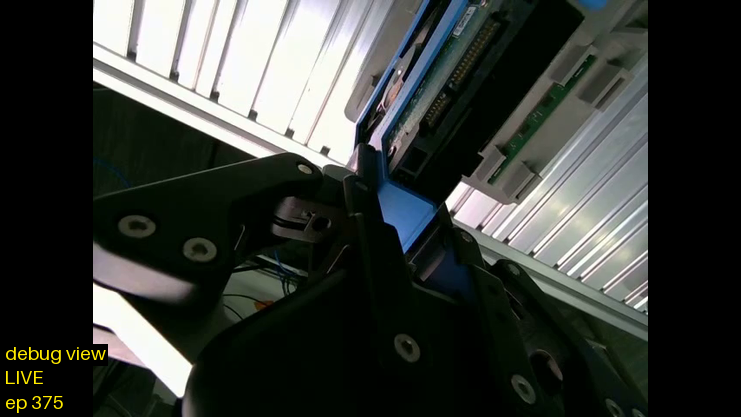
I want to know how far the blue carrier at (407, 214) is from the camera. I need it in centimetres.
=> 13.7 cm.
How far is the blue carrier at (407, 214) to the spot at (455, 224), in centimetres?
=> 27.4 cm.
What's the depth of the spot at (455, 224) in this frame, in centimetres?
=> 39.7 cm.
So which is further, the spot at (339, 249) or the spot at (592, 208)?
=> The spot at (592, 208).
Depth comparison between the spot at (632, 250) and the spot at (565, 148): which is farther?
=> The spot at (632, 250).
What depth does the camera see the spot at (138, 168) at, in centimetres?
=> 132.0 cm.
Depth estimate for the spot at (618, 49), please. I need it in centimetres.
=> 29.2 cm.
